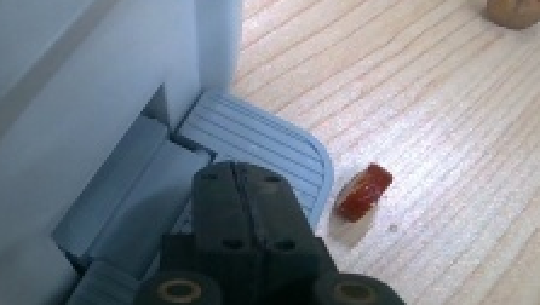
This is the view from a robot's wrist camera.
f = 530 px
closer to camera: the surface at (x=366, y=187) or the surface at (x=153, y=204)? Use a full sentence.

Checking the surface at (x=366, y=187) against the surface at (x=153, y=204), the one with less depth is the surface at (x=153, y=204).

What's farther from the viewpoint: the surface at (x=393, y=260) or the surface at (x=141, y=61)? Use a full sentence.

Between the surface at (x=393, y=260) and the surface at (x=141, y=61), the greater distance from the camera belongs to the surface at (x=393, y=260).

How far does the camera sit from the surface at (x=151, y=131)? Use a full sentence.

The surface at (x=151, y=131) appears at a camera distance of 106 millimetres.

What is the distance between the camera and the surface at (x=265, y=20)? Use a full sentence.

From the lens, the surface at (x=265, y=20) is about 157 millimetres away.

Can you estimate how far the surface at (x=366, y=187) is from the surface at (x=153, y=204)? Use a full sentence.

Going straight from the surface at (x=153, y=204) to the surface at (x=366, y=187) covers 50 millimetres.

